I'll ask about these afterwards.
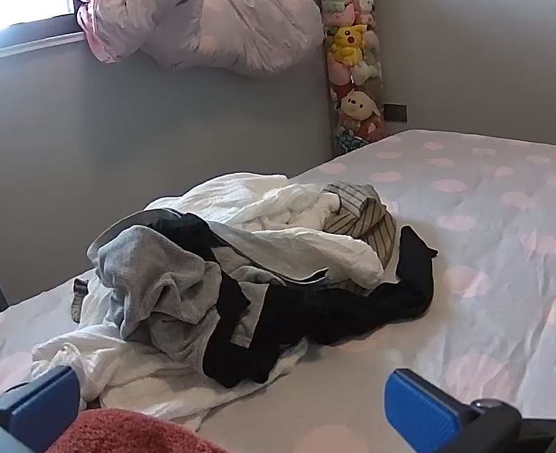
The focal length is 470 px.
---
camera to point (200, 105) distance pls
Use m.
1.73

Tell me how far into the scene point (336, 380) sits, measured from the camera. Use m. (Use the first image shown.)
0.45

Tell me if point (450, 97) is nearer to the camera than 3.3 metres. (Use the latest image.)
Yes

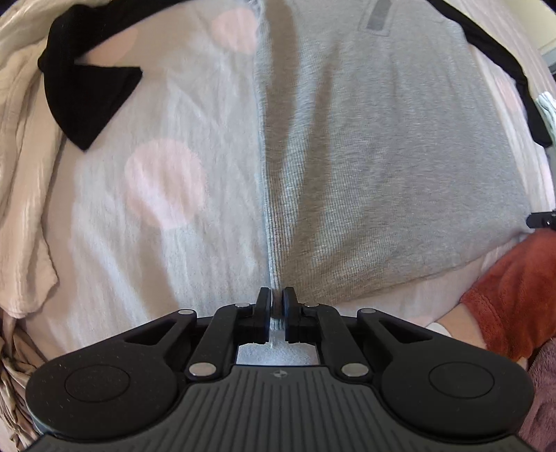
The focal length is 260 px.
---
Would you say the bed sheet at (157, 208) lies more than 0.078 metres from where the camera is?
Yes

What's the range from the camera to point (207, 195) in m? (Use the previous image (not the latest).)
0.67

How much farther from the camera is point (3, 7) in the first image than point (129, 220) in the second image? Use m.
1.13

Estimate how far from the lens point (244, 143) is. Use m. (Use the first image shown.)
1.93

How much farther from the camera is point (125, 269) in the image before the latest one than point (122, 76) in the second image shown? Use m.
0.25

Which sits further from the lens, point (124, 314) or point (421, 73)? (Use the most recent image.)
point (421, 73)

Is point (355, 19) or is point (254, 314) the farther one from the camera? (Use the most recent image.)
point (355, 19)

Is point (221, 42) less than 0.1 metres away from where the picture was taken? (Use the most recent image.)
No

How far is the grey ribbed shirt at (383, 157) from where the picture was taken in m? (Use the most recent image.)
0.20

